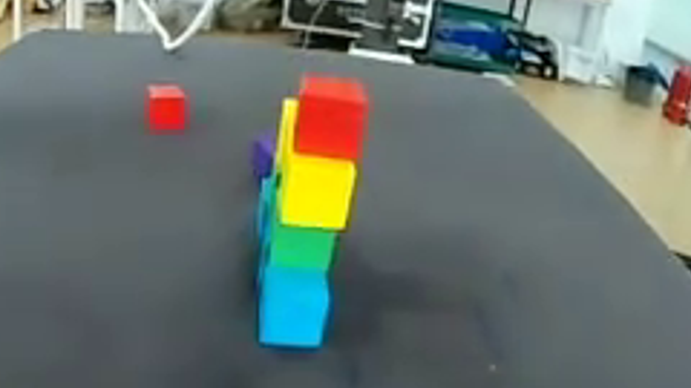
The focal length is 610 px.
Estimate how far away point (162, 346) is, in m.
0.284
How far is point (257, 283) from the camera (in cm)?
34.0
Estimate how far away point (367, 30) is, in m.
2.745
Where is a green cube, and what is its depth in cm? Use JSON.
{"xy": [300, 248], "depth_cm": 28.7}
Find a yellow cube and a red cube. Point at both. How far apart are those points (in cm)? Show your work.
Yellow cube: at (318, 185), depth ≈ 27.7 cm
Red cube: at (332, 104), depth ≈ 26.8 cm
Offset in the image plane ≈ 3.6 cm
Depth offset = 27.7 - 26.8 = 0.9 cm
Straight-line distance = √(offset in the image plane² + depth offset²) = √(3.6² + 0.9²) = 3.7 cm
